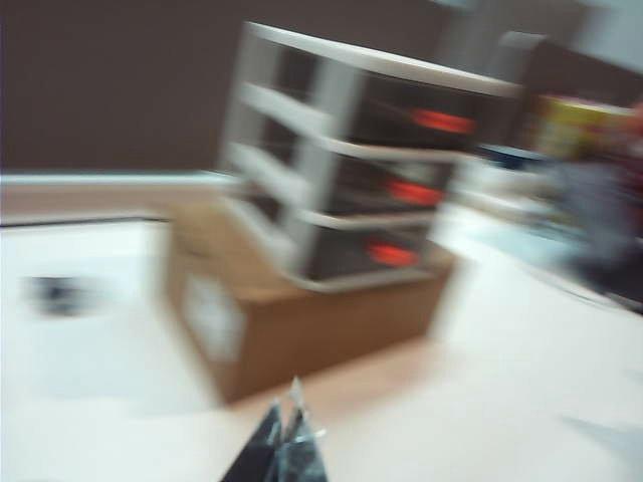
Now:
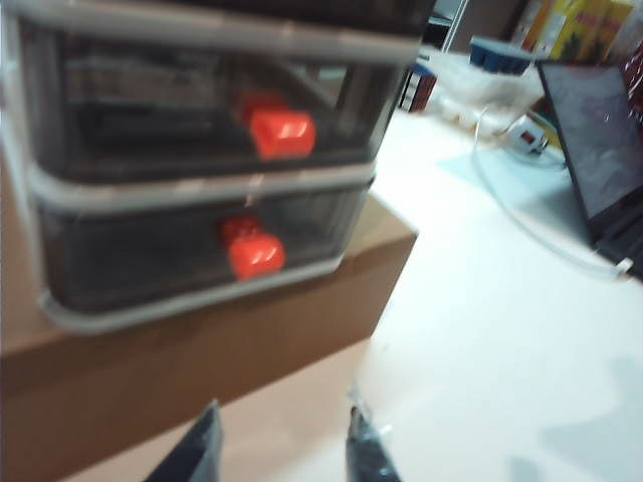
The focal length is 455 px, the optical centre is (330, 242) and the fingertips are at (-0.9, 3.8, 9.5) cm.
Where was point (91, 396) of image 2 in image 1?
[309, 332]
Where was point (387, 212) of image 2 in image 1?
[442, 248]
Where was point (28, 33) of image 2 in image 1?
[335, 157]
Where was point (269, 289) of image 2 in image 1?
[395, 283]
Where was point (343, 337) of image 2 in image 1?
[413, 329]
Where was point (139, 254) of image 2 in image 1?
[344, 253]
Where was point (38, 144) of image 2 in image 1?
[327, 200]
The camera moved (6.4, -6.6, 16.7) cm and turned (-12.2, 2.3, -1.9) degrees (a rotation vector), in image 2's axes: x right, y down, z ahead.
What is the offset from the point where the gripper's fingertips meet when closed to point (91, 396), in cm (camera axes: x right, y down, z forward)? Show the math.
Same point in image 1: (309, 332)
Lens distortion: small
Corrected for the turn = (309, 332) rotated by (12.2, -2.3, 1.9) degrees = (290, 233)
Disparity in x = 290 - 91 = 199 px
Pixels from centre = 290 - 330 = -40 px
Depth = (focal length × move right - pixels from centre × move ahead) / disparity = (455 × 6.4 - (-40) × 16.7) / 199 = (2912 - (-668)) / 199 = 3580 / 199 = 18.0 cm
Right of the camera ≈ -9.3 cm
Down from the camera ≈ 6.0 cm
From the fingertips = (right, down, depth) - fingertips = (-9.3, 6.0, 18.0) - (-0.9, 3.8, 9.5) = (-8.4, 2.2, 8.5) cm
Between the fingers? no
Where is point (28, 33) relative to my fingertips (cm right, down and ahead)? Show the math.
Same point in image 1: (335, 157)
Lens distortion: small
Corrected for the turn = (335, 157) rotated by (12.2, -2.3, 1.9) degrees = (321, 51)
Disparity in x = 321 - 28 = 293 px
Pixels from centre = 321 - 330 = -9 px
Depth = (focal length × move right - pixels from centre × move ahead) / disparity = (455 × 6.4 - (-9) × 16.7) / 293 = (2912 - (-150.3)) / 293 = 3062.3 / 293 = 10.5 cm
Right of the camera = (x - centre x) × depth / focal length = (28 - 330) × 10.5 / 455 = -7.0 cm
Down from the camera = (y - centre y) × depth / focal length = (33 - 242) × 10.5 / 455 = -4.8 cm
From the fingertips = (right, down, depth) - fingertips = (-7.0, -4.8, 10.5) - (-0.9, 3.8, 9.5) = (-6.1, -8.6, 1.0) cm
Between the fingers? no
